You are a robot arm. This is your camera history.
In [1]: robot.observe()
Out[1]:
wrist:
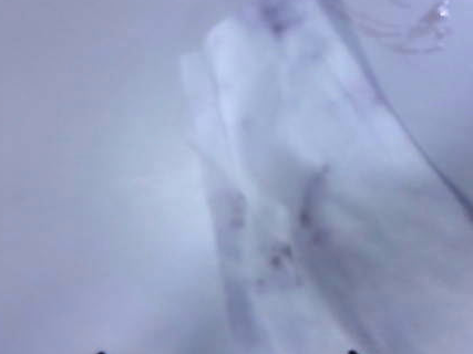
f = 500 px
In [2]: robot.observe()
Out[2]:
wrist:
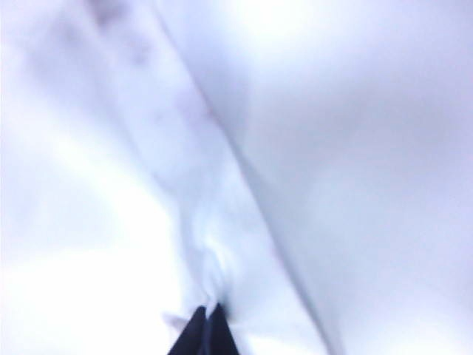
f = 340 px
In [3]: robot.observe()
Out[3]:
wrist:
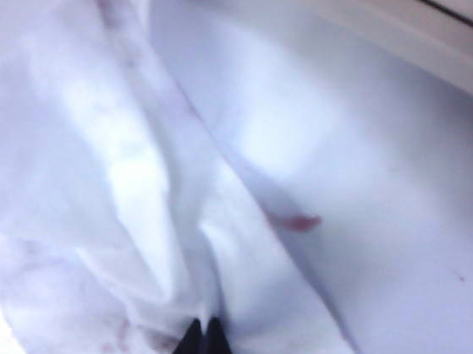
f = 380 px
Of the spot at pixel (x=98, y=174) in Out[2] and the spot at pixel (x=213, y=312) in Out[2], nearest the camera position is the spot at pixel (x=213, y=312) in Out[2].
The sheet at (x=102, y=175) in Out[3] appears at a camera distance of 12.1 cm.
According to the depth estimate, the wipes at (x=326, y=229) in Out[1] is 15.1 cm from the camera.
